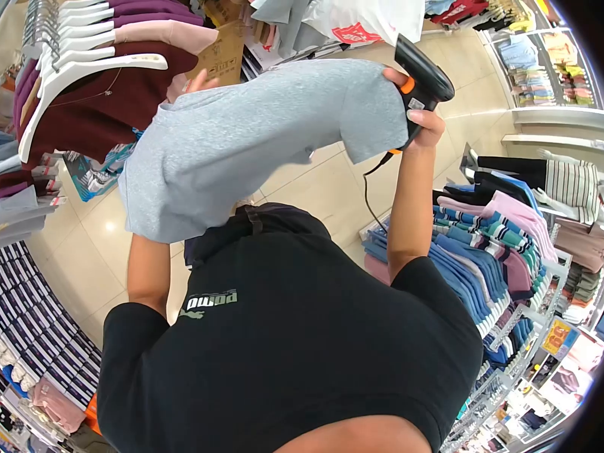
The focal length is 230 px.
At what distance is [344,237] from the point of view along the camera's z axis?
5.098ft

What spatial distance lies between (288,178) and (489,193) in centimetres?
113.1

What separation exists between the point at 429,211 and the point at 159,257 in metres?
0.47

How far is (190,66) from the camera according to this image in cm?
39.7

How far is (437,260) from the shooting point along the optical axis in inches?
28.10

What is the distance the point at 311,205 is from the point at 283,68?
4.200ft

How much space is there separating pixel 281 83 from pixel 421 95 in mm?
174

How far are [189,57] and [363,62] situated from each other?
400 mm

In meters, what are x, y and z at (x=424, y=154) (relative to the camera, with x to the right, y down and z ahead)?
(0.203, -0.114, 0.326)

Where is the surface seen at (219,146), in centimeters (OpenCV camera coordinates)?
(-9.9, -9.9, 25.9)

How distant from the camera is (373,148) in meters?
0.31

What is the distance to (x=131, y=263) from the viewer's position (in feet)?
0.99

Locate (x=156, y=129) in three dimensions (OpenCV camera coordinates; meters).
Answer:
(-0.195, -0.134, 0.251)

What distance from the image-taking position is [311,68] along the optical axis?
8.93 inches

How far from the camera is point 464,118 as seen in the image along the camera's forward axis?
5.368ft

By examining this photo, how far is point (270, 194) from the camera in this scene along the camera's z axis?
52.61 inches

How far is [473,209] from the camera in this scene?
0.88 m
